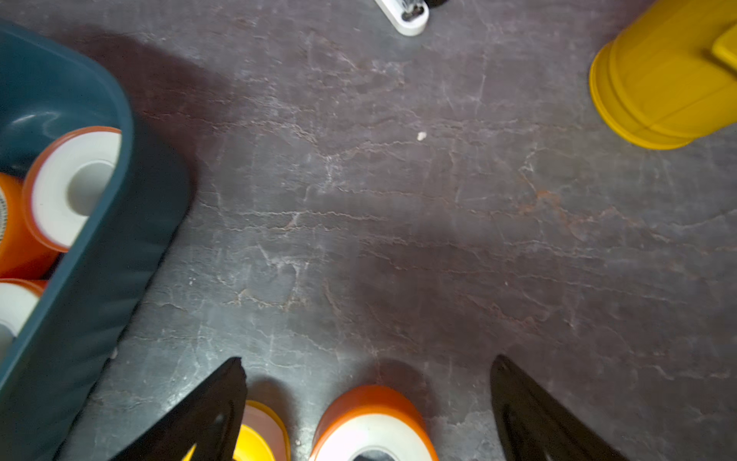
Q: Across the image, toward the teal storage box at (x=60, y=93), which way does the orange-sided plastic tape roll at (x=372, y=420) need to go? Left or right?
A: Left
Q: To reach the orange-sided plastic tape roll, which vertical direction in the picture must the teal storage box at (x=60, y=93) travel?
A: Down
